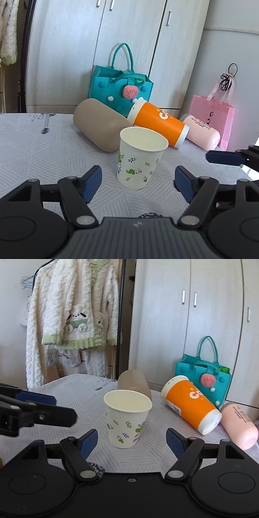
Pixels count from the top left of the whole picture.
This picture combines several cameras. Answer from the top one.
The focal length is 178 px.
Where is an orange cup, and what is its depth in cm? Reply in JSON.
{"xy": [159, 125], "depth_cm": 39.0}
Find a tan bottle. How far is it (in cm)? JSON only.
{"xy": [98, 124], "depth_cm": 31.2}
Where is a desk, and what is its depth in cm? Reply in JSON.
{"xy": [22, 152], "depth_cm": 26.6}
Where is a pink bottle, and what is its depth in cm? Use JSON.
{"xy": [202, 132], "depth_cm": 42.4}
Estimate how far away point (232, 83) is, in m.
0.875
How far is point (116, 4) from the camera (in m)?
0.761
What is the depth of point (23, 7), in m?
0.734
